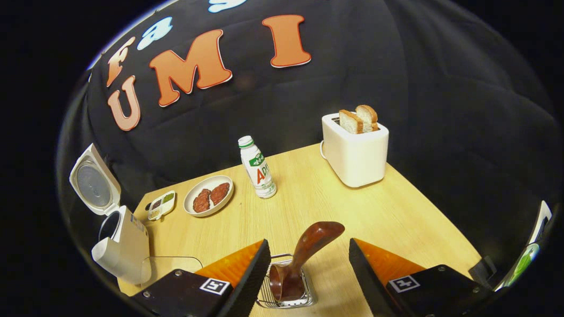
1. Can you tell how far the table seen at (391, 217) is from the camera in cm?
28.8
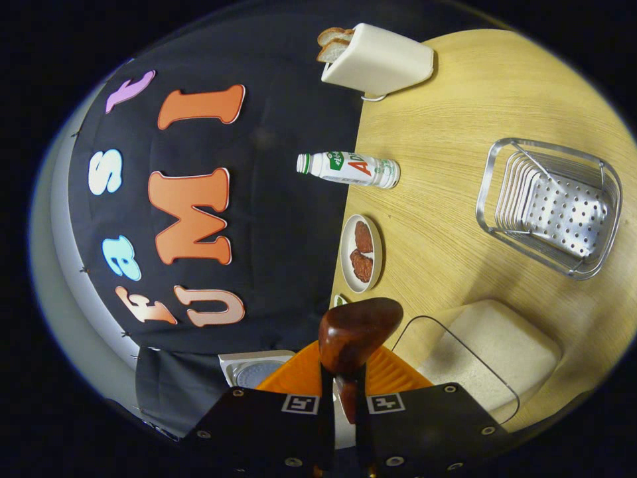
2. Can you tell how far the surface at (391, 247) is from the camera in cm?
42.6
